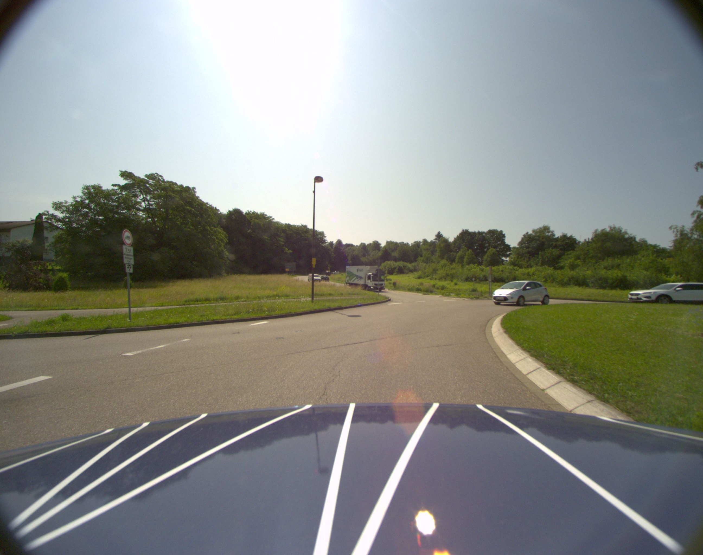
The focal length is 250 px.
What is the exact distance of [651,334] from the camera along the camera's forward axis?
6.04m

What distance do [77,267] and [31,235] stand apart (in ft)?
103

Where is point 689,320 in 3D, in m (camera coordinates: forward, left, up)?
(6.98, -9.50, -1.13)

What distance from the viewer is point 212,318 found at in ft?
32.1

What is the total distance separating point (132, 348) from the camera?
634 cm

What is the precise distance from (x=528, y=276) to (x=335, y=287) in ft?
104

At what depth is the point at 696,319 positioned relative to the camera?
7.02 metres

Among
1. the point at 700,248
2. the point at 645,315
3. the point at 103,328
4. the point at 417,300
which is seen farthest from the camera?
the point at 700,248

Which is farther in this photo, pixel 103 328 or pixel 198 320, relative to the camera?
pixel 198 320

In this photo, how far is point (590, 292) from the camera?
31.8 meters

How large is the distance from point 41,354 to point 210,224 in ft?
190

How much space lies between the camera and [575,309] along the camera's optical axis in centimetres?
1110

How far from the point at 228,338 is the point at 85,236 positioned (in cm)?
4788

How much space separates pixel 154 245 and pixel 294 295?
4249 centimetres

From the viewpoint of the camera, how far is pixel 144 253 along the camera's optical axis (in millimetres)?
43350

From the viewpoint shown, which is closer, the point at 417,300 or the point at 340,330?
the point at 340,330

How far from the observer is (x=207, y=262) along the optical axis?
53175 mm

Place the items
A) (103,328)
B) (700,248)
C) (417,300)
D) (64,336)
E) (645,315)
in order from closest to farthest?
1. (64,336)
2. (103,328)
3. (645,315)
4. (417,300)
5. (700,248)

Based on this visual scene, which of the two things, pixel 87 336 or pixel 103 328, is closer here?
pixel 87 336

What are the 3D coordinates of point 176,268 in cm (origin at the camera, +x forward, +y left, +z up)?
(4681, 3344, 212)

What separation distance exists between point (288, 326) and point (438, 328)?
524cm

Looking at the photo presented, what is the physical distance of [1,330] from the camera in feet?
28.7

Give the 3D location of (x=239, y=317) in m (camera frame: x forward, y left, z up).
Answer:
(10.48, 4.83, -1.57)
